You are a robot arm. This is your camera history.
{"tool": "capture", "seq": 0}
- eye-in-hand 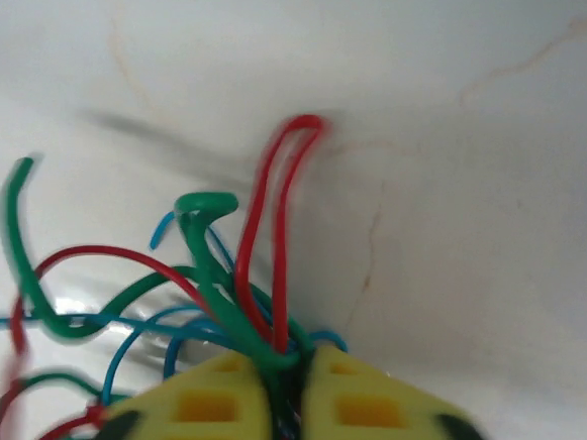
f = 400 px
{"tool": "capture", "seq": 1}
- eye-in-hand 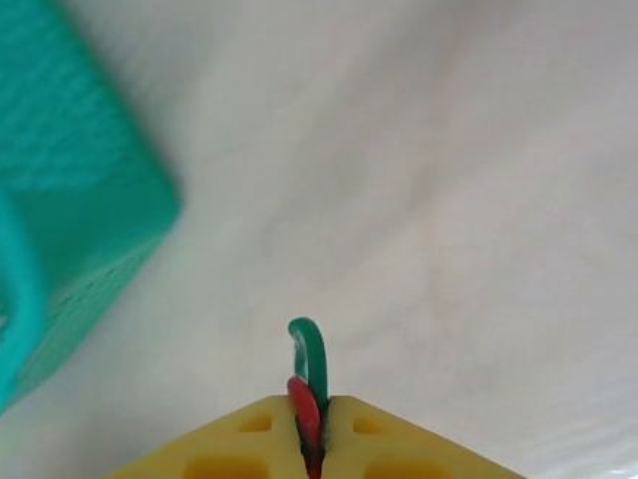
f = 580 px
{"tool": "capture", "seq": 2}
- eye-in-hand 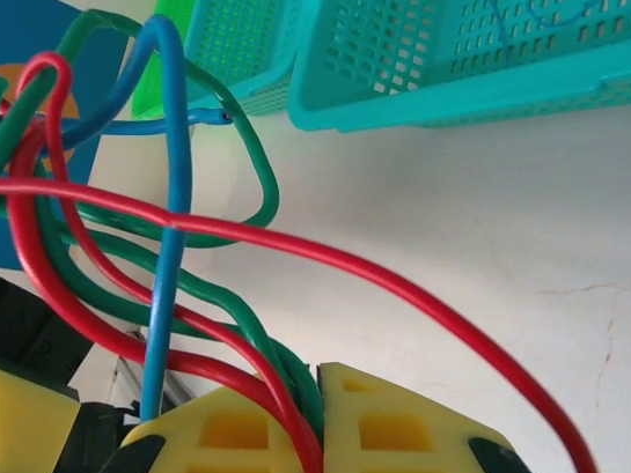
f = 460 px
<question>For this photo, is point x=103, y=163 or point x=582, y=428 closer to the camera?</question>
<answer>Point x=582, y=428 is in front.</answer>
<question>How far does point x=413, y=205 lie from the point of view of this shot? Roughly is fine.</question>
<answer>About 34 cm.</answer>
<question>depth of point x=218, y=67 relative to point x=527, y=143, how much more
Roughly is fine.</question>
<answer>25 cm, approximately.</answer>
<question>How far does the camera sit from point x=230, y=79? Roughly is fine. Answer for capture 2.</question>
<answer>54 cm.</answer>
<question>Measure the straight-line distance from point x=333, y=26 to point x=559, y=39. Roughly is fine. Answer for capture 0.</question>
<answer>They're about 5 cm apart.</answer>
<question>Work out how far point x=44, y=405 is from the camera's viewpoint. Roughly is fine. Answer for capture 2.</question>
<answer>Close to 14 cm.</answer>
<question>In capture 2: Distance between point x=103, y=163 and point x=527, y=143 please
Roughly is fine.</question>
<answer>I'd say 66 cm.</answer>
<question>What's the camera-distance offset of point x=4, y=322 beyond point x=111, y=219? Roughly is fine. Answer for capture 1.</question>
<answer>Point x=4, y=322 is farther by 15 cm.</answer>
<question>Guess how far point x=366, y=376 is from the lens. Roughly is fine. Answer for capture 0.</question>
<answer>Its depth is about 8 cm.</answer>
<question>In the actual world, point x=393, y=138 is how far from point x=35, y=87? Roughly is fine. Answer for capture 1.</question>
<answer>About 16 cm.</answer>
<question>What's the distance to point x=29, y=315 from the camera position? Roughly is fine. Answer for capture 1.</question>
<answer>19 cm.</answer>
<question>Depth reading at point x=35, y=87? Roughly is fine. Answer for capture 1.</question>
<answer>The camera is 24 cm from point x=35, y=87.</answer>
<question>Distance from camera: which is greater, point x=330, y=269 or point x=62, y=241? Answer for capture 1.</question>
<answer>Point x=330, y=269 is the more distant one.</answer>
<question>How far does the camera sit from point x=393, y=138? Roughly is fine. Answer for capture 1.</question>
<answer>About 21 cm.</answer>
